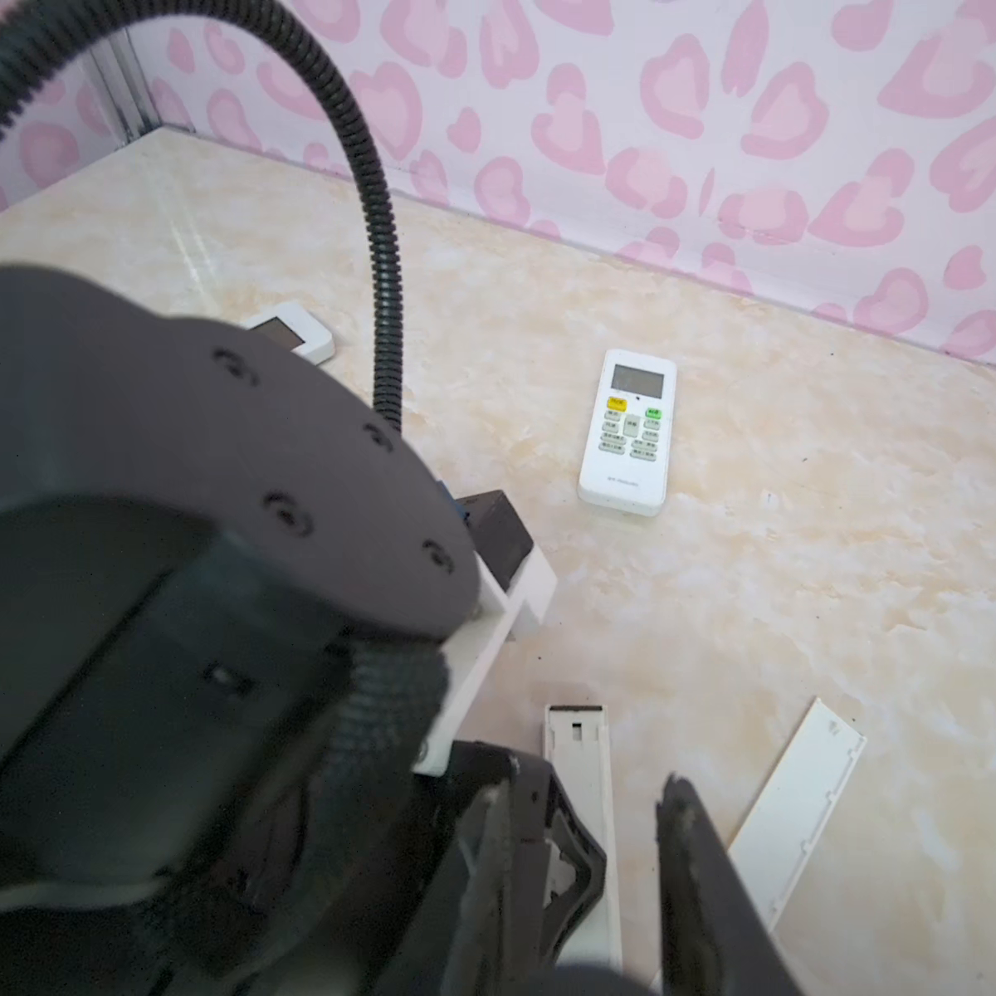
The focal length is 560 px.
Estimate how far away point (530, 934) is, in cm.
13.8
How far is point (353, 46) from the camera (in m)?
0.495
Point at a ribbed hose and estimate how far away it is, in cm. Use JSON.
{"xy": [36, 39], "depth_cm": 7.3}
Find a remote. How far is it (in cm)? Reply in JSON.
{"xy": [628, 430], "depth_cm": 36.9}
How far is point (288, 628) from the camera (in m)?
0.060
